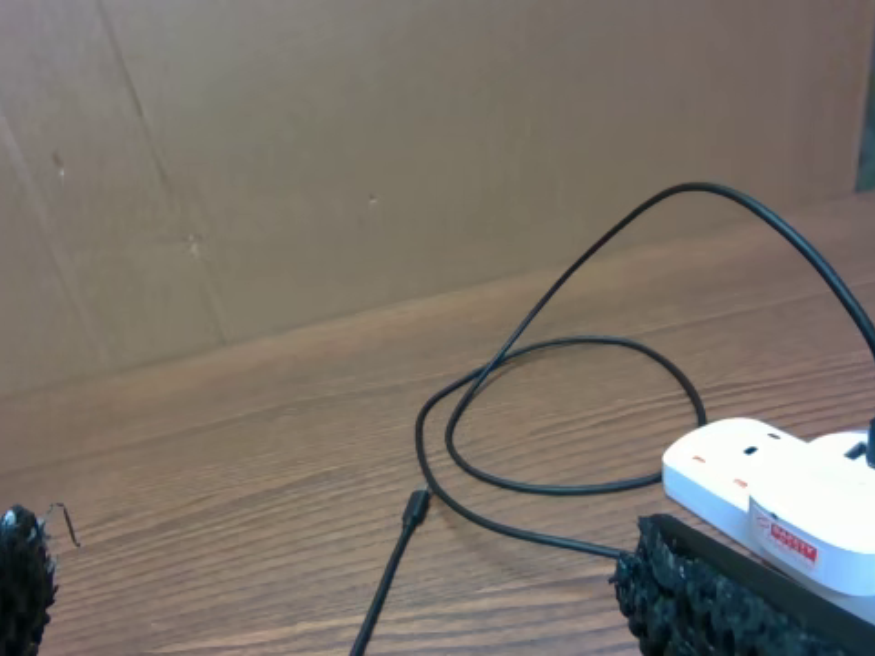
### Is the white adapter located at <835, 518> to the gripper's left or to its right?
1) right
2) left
1

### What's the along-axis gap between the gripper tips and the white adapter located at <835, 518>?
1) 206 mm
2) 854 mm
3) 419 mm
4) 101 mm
4

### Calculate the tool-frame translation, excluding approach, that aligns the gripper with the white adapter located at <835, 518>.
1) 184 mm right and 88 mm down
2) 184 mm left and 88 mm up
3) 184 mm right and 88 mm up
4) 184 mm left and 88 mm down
1

